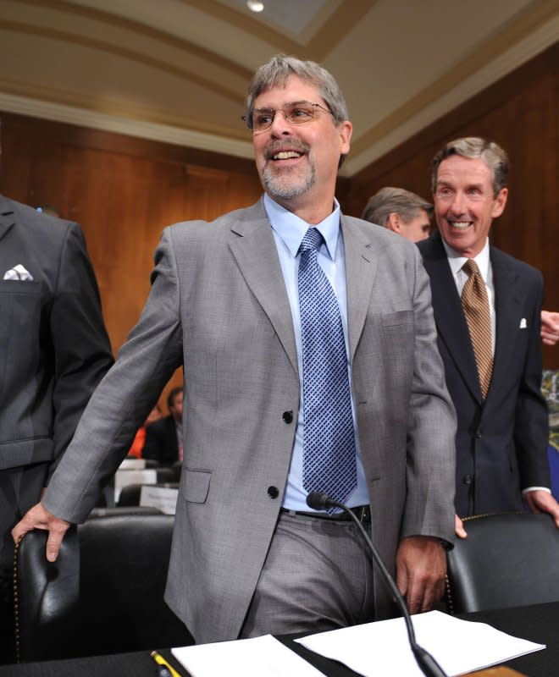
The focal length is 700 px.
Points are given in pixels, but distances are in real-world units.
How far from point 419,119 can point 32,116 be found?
3.98m

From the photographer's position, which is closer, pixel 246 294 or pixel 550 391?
pixel 246 294

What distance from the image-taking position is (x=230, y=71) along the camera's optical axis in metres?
7.12

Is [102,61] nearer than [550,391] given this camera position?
No

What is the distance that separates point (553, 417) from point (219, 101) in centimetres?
591

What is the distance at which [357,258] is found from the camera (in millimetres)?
1591

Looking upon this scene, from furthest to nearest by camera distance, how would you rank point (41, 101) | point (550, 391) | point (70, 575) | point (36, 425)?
point (41, 101) > point (550, 391) > point (36, 425) > point (70, 575)

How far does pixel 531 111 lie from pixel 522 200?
69 cm

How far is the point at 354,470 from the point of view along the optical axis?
4.72ft

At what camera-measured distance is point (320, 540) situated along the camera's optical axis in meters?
1.36

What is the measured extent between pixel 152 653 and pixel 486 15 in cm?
547

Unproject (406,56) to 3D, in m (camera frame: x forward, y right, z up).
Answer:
(6.02, 1.09, 2.44)

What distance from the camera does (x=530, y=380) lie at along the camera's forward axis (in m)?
2.09

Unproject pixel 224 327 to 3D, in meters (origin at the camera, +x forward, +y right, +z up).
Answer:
(1.45, -0.12, 0.02)

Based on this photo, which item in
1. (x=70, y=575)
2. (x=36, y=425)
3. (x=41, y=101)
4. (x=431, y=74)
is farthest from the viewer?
(x=41, y=101)

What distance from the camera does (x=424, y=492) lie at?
1.48 metres

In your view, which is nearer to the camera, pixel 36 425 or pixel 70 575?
pixel 70 575

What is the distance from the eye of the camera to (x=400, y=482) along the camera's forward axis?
4.87 ft

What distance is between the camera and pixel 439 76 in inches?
241

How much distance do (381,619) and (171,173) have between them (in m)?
7.07

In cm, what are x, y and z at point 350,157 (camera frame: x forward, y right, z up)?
(787, 80, 204)

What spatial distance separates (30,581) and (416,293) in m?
1.03

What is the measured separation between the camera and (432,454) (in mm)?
1507
